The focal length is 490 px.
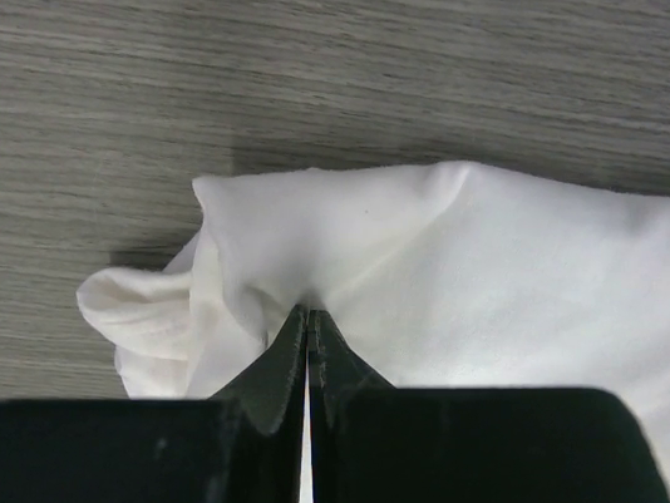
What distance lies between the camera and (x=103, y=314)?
0.146 metres

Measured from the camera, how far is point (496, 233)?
0.444ft

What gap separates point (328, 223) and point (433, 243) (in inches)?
1.17

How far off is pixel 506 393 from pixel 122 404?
0.089 feet

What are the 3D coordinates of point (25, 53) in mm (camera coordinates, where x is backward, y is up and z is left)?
(-125, 51, 80)

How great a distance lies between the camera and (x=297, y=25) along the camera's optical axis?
0.125m

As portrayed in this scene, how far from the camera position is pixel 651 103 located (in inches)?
5.43

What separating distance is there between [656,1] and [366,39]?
0.242 feet

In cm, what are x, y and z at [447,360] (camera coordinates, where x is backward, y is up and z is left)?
(-14.9, -3.3, -3.4)

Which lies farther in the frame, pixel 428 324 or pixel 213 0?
pixel 428 324

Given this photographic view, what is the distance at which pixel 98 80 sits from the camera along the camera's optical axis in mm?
128

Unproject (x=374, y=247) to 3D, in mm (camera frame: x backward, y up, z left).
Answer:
(-137, 1, -11)

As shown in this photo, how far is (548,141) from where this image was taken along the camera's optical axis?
0.463ft

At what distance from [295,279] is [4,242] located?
91 millimetres

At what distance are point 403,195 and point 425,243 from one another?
0.016 metres

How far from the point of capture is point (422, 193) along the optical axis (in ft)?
0.432

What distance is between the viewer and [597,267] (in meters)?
0.138

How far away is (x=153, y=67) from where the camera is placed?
0.128 metres

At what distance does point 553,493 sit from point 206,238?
12.1 centimetres

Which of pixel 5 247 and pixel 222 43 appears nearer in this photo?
pixel 222 43
